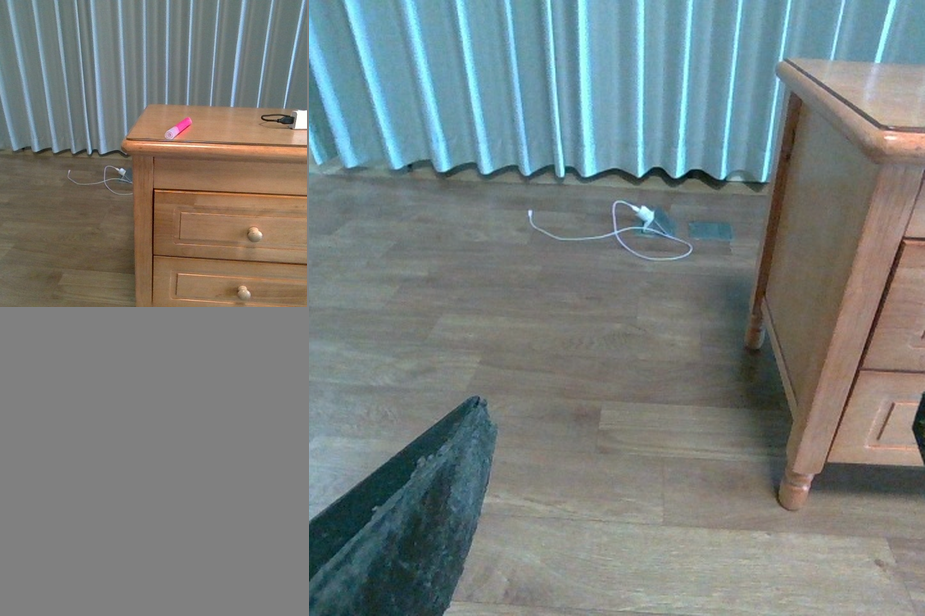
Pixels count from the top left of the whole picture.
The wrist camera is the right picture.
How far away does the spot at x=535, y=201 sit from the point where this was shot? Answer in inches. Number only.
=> 61
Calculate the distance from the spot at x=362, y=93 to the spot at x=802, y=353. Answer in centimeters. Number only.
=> 157
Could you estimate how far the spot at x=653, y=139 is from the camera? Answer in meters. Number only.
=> 1.65
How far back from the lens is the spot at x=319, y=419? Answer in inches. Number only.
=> 33
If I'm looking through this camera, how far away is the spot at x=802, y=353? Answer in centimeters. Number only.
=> 62
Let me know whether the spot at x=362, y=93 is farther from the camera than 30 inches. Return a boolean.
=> True
